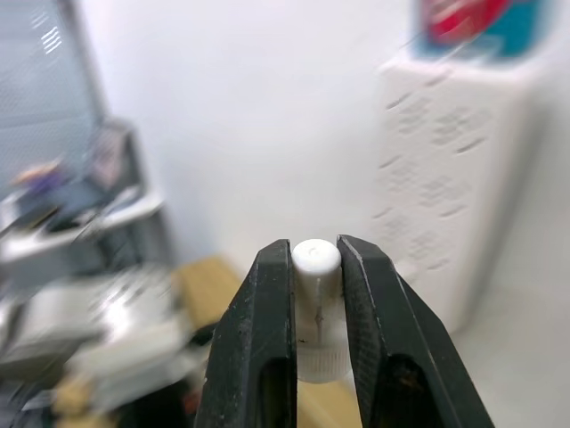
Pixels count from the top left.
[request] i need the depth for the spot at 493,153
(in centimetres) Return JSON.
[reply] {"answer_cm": 16.7}
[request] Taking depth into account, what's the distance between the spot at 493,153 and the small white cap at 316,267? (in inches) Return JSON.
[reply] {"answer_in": 5.1}
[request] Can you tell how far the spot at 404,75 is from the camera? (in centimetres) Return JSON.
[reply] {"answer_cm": 18.3}
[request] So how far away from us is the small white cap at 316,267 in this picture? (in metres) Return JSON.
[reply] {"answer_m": 0.088}
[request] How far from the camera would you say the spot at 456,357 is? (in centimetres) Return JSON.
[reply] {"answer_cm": 6.1}
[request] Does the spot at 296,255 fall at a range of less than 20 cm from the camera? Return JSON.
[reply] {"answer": true}
